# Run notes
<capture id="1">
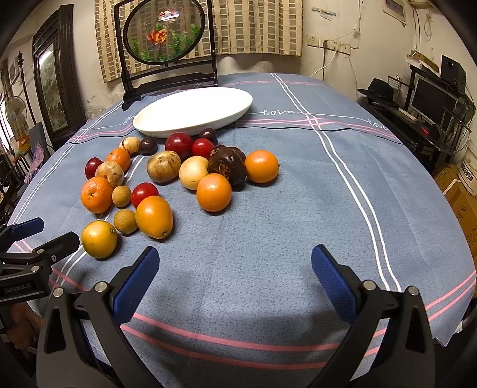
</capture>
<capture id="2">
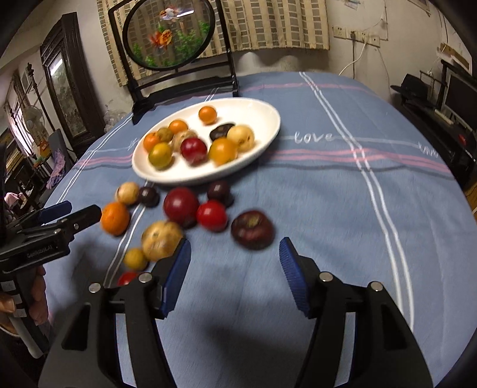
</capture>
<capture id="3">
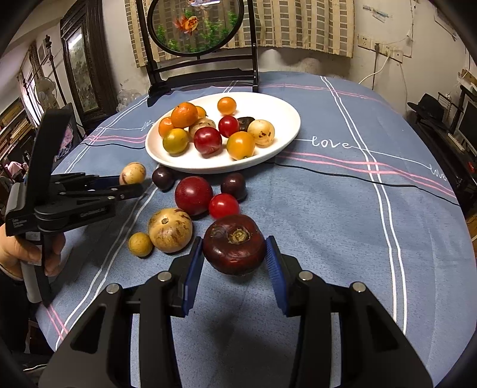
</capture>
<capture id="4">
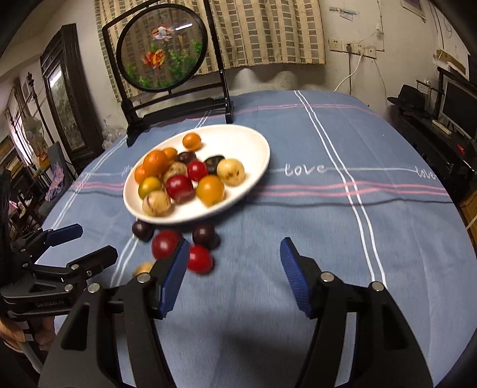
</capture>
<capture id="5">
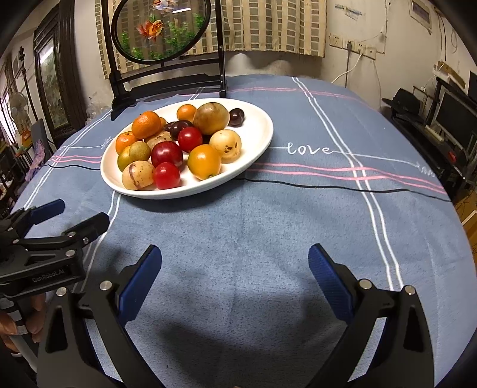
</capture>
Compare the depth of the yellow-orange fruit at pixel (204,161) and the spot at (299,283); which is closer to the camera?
the spot at (299,283)
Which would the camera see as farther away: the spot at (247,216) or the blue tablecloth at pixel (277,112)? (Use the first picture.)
the blue tablecloth at pixel (277,112)
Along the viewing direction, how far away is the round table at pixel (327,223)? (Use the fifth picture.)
6.3 in
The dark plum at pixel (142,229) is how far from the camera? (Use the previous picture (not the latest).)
8.6 in
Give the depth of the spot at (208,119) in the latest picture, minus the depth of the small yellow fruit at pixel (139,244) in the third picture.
1.5 in
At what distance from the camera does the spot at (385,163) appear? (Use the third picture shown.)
8.2 in
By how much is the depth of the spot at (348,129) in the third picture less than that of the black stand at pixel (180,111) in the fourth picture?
9.5 in
